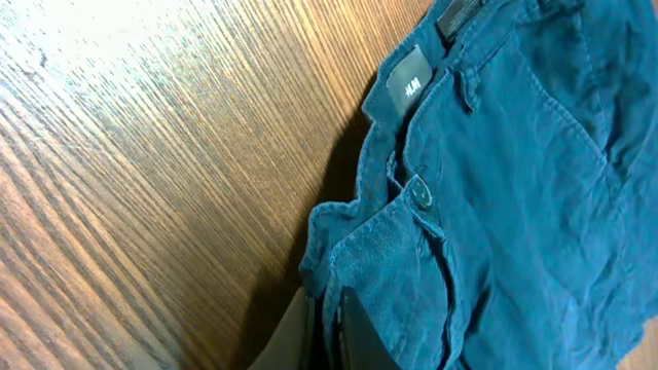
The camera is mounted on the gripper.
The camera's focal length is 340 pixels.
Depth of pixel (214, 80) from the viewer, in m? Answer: ~0.153 metres.
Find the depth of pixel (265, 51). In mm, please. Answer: ~163 millimetres.
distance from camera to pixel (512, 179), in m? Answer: ~0.237 metres.
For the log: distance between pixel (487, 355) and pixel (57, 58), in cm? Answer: ~28.9 centimetres.
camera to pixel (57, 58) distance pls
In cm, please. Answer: ~12.5 centimetres.
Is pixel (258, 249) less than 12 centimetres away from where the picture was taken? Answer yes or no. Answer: No.
